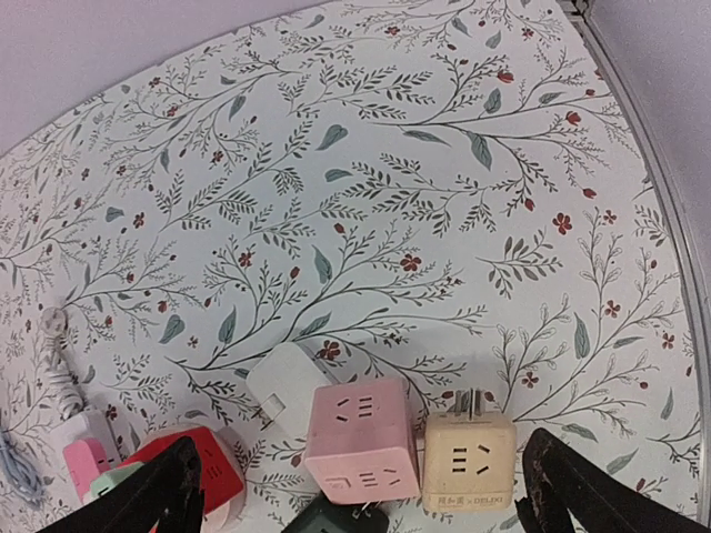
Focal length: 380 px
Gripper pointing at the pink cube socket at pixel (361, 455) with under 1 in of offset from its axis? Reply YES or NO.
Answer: NO.
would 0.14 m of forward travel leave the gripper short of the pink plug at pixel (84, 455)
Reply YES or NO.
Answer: NO.
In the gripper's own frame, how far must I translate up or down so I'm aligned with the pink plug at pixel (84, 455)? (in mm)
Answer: Down: 176 mm.
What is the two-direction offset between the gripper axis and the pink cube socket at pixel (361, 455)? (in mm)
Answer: Right: 2 mm, then down: 85 mm.
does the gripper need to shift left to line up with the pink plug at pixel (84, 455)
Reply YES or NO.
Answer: YES.
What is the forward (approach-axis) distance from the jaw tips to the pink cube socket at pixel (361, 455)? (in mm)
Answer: 65 mm.
